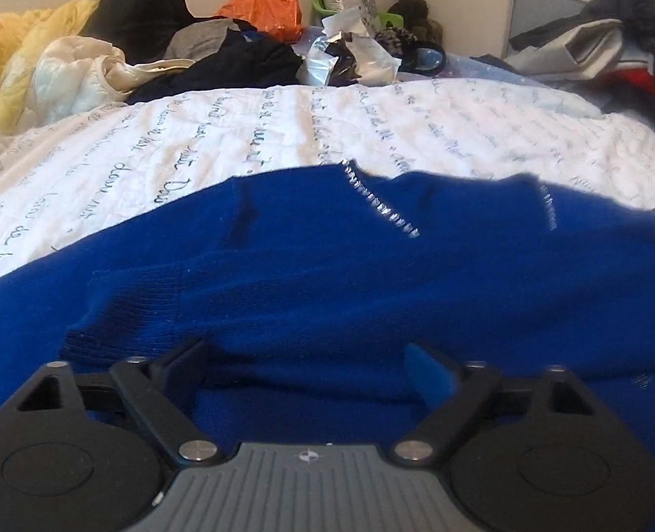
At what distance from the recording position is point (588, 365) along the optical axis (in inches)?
5.73

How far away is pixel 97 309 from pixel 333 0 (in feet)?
7.334

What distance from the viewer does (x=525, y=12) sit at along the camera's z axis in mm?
1520

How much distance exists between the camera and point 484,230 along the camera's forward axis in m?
0.230

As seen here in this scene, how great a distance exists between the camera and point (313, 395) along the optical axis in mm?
141

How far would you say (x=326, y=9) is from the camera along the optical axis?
178.4 centimetres

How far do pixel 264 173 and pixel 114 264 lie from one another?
0.129 m

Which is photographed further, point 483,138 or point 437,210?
point 483,138

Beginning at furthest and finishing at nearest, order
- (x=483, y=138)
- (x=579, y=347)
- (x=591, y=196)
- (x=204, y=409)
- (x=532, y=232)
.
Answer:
(x=483, y=138) → (x=591, y=196) → (x=532, y=232) → (x=579, y=347) → (x=204, y=409)

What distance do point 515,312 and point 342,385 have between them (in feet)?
0.332

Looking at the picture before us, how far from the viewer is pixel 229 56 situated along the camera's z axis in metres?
0.524

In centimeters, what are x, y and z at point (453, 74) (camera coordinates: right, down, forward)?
(28.8, -42.7, 71.0)

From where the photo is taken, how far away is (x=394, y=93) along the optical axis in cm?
46.6

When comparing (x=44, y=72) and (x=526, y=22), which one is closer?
(x=44, y=72)

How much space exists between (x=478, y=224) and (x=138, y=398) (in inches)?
8.92

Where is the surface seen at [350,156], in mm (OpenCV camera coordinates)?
(20, -95, 310)

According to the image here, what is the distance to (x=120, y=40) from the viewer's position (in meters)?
0.539

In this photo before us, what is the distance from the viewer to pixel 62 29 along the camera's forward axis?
454mm

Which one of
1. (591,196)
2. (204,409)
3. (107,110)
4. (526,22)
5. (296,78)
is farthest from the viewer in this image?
(526,22)

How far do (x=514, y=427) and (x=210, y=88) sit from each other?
0.570 m

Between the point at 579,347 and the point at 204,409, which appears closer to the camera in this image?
the point at 204,409

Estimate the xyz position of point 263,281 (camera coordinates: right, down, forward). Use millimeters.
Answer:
(-32, 8, 181)

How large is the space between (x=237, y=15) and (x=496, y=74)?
34.42 inches
